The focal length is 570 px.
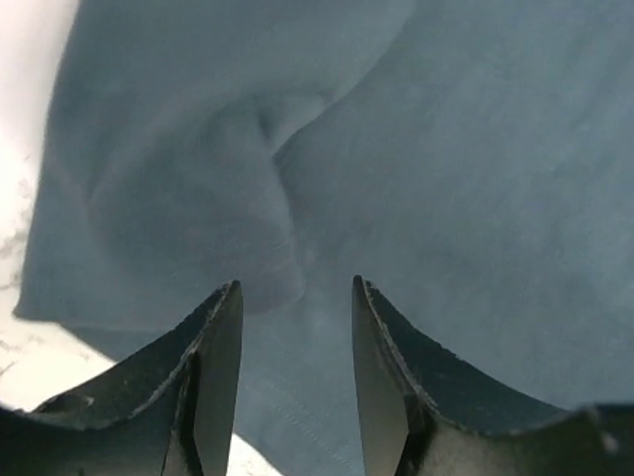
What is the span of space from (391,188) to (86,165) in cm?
10.8

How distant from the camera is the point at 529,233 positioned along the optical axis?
20.9 cm

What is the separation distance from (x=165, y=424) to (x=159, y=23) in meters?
0.148

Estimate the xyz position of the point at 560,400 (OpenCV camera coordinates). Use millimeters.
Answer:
(101, 67, 238)

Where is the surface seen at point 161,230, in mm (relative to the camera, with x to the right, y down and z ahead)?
(-54, -3, 194)

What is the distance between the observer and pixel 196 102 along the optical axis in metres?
0.186

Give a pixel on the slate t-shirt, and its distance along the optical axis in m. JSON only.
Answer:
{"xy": [524, 88], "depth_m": 0.188}

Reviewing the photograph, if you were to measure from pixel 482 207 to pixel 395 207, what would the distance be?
0.102 feet

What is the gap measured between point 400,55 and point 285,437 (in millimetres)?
163

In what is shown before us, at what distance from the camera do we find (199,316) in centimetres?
11.6

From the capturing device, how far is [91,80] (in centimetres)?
18.6

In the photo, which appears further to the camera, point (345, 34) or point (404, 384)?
point (345, 34)

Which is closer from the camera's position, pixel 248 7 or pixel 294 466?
pixel 248 7

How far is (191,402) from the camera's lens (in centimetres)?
8.1

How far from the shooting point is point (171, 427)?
0.229 feet

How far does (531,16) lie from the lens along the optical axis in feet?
0.589

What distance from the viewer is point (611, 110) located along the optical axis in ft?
0.629
